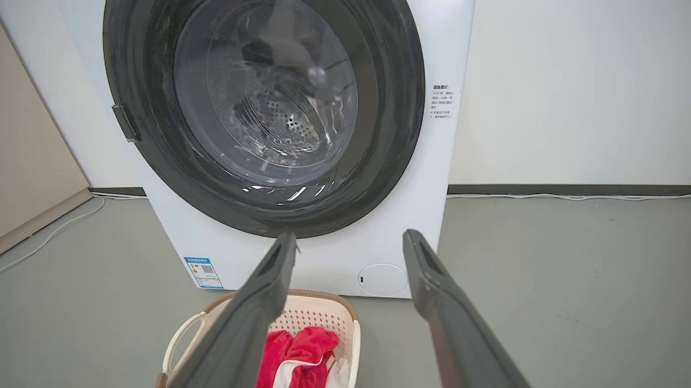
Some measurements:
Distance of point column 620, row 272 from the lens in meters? 0.672 m.
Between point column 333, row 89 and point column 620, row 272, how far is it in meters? 0.857 m.
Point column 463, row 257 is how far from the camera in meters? 0.777 m.
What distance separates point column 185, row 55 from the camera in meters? 0.427 m.
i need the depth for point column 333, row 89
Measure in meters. 0.451 m.
